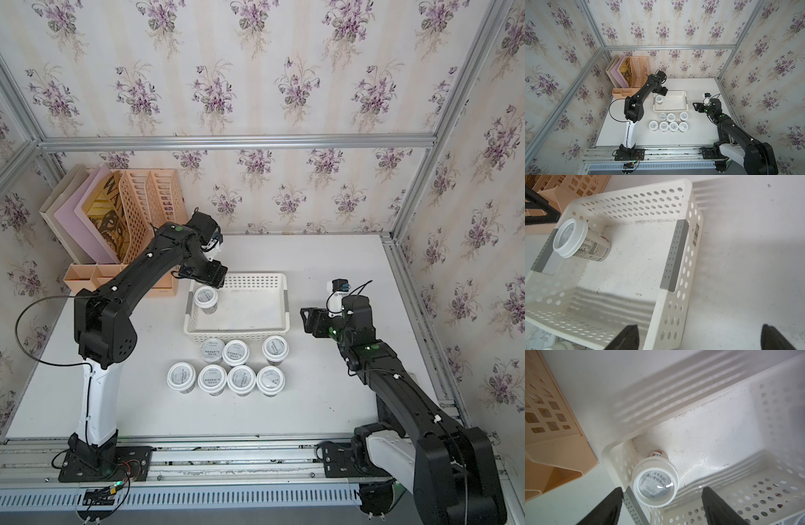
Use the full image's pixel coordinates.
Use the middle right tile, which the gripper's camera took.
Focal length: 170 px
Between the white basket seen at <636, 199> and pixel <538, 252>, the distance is 41.6 centimetres.
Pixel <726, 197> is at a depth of 27.7 centimetres.
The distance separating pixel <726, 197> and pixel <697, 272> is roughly 13.6 centimetres.
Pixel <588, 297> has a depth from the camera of 37.4 centimetres.
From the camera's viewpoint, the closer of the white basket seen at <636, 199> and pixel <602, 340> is pixel <602, 340>.
